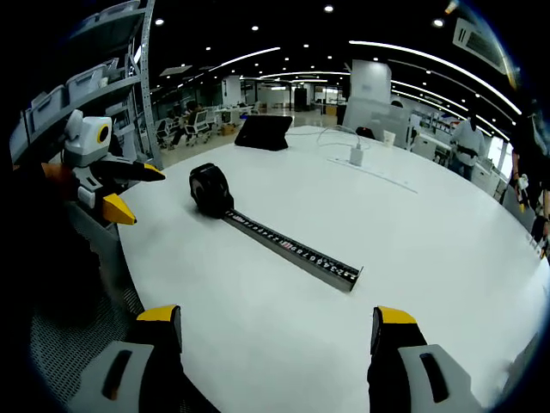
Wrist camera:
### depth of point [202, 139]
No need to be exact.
roughly 373 cm

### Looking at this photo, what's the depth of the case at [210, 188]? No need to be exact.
roughly 28 cm

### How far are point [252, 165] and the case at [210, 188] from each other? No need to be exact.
roughly 24 cm

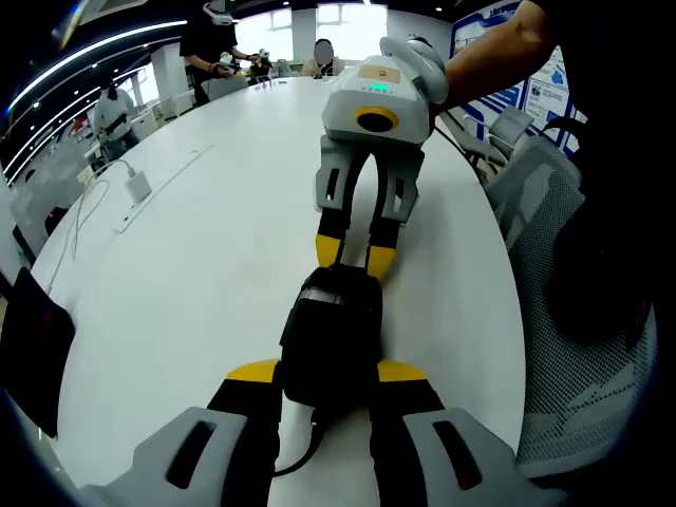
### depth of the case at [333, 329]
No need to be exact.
roughly 9 cm

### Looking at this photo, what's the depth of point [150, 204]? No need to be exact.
roughly 30 cm

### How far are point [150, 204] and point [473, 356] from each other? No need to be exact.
roughly 52 cm

